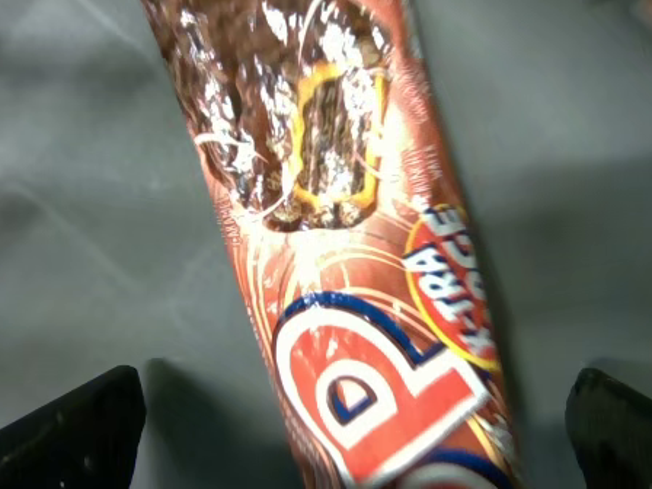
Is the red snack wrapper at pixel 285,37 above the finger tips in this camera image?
yes
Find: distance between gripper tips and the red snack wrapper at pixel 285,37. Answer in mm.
69
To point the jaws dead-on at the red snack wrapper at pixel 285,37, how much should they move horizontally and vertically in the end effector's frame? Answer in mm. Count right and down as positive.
-11, -66
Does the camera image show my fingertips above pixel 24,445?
yes
